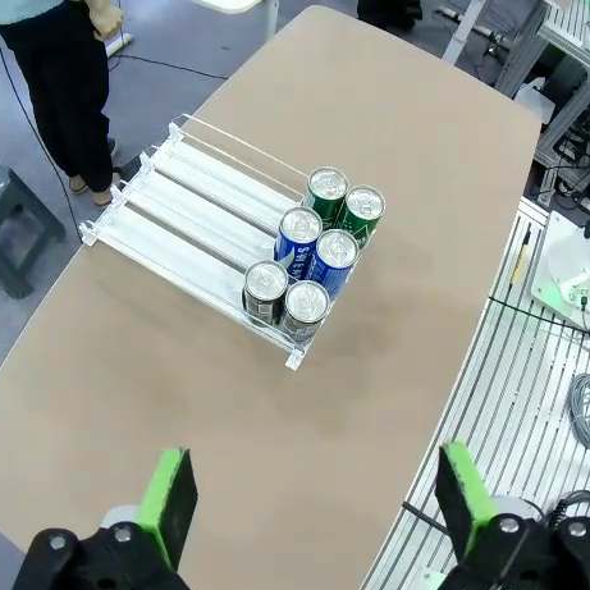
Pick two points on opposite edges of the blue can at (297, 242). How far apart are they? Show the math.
True size ≈ 4.7 cm
Edge pixels: (278, 236), (315, 248)
Size in pixels = √((315 − 278)² + (248 − 236)²) = 39 px
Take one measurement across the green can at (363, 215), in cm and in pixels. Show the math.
True size ≈ 4.6 cm
Edge pixels: (345, 205), (376, 223)
Size in pixels = √((376 − 345)² + (223 − 205)²) = 36 px
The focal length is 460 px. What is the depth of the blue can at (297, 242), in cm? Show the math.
Depth = focal length × true size ÷ size in pixels = 460 × 4.7 ÷ 39 = 55.4 cm
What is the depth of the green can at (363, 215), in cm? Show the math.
Depth = focal length × true size ÷ size in pixels = 460 × 4.6 ÷ 36 = 58.8 cm
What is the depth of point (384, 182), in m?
0.763
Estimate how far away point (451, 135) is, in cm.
82.8
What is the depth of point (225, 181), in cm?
70.6
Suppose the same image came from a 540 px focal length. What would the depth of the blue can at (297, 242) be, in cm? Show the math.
Depth = focal length × true size ÷ size in pixels = 540 × 4.7 ÷ 39 = 65.1 cm
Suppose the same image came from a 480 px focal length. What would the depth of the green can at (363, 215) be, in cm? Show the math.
Depth = focal length × true size ÷ size in pixels = 480 × 4.6 ÷ 36 = 61.3 cm
